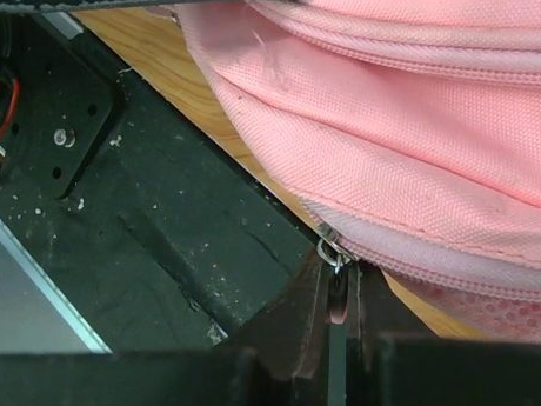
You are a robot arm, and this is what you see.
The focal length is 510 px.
Operator: For this image, is the camera closer to point (x=339, y=111) or not, when compared with point (x=13, y=350)?
Robot: Yes.
Operator: I'd like the distance from the camera to point (x=441, y=41). Measure in centimetres. Roughly is fine.
Robot: Roughly 10 cm.
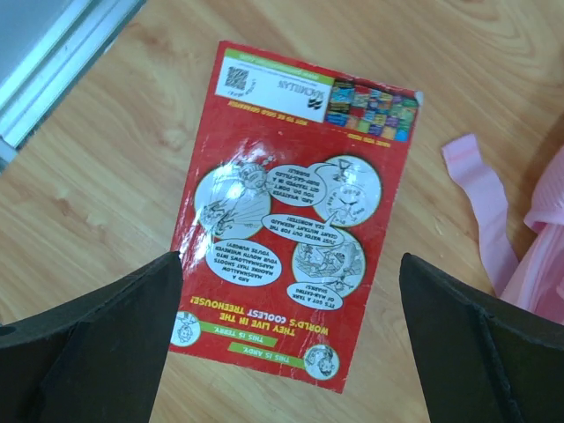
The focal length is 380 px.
Operator: For this image, is the camera closer to point (x=385, y=40) or not, when compared with point (x=480, y=320)?
Robot: No.
Operator: I'd like the distance from the camera to point (x=162, y=44). Measure in centimetres. Roughly is fine.
Robot: Roughly 24 cm.
